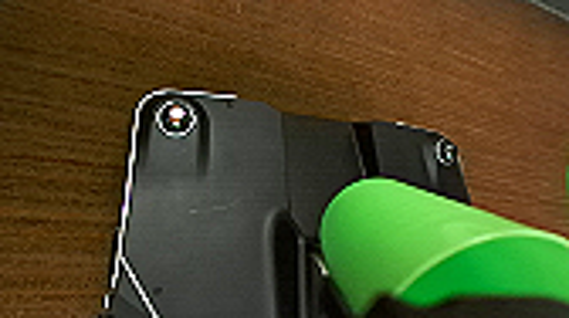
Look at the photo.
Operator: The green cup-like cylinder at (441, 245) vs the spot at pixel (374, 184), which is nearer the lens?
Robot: green cup-like cylinder at (441, 245)
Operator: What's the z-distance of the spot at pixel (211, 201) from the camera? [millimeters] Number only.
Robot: 434
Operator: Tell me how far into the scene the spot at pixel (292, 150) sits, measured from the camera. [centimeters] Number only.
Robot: 56.3
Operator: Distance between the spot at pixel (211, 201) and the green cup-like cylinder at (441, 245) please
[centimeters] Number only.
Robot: 36.1
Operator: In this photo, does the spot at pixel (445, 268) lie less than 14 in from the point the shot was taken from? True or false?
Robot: true
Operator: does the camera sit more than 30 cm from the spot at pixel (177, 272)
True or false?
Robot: true
